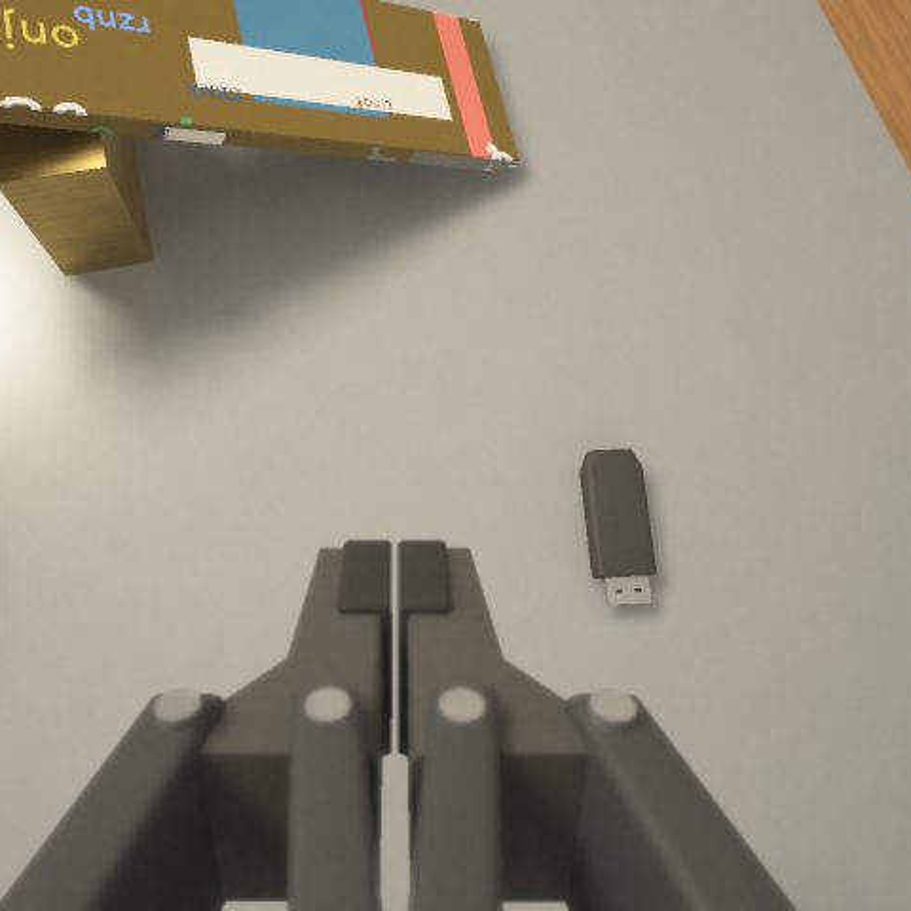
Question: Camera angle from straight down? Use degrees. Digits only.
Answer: 16

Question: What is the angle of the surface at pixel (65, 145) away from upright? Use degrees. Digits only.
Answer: 90

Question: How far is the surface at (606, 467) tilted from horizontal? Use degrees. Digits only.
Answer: 5

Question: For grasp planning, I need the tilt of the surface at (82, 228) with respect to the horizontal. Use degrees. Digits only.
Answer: 90

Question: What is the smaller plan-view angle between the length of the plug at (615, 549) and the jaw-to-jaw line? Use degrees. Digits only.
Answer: 87

